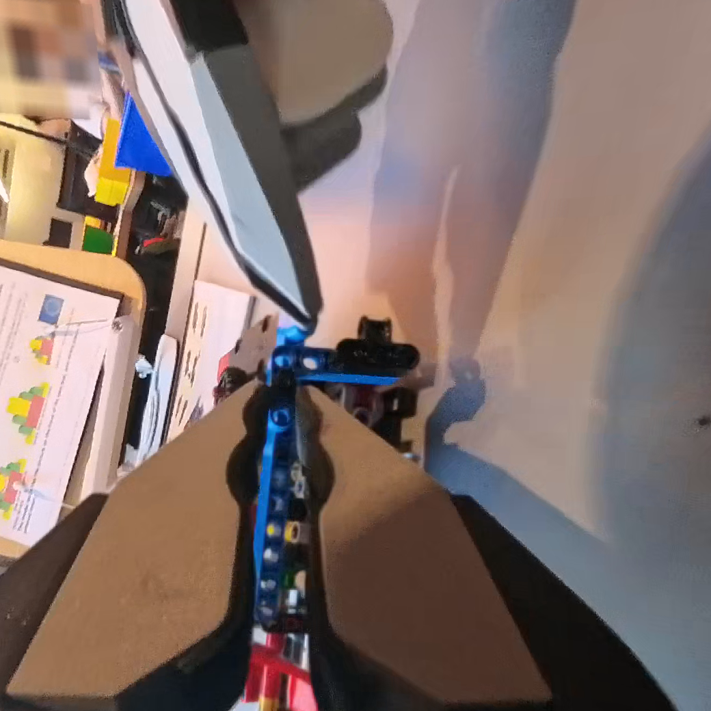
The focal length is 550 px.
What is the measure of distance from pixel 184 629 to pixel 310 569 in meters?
0.021

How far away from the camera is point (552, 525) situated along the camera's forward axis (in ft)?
0.433

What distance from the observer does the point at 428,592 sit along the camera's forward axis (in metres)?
0.075

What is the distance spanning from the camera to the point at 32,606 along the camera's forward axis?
65mm

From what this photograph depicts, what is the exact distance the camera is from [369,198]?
260 millimetres

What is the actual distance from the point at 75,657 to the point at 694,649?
0.104m

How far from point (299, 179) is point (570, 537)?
0.129m

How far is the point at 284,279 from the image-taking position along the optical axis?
152 millimetres

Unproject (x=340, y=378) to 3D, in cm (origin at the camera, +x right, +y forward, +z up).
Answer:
(-0.6, 15.8, -0.8)

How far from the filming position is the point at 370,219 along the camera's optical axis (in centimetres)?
25.6

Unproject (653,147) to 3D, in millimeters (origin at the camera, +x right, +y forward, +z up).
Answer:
(63, 139, 43)

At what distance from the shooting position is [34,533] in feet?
1.737

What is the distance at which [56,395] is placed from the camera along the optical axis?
0.553 meters

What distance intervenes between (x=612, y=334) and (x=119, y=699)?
12.2cm

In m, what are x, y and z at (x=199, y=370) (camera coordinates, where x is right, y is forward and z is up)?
(-0.146, 0.492, -0.017)

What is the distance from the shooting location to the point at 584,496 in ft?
0.419
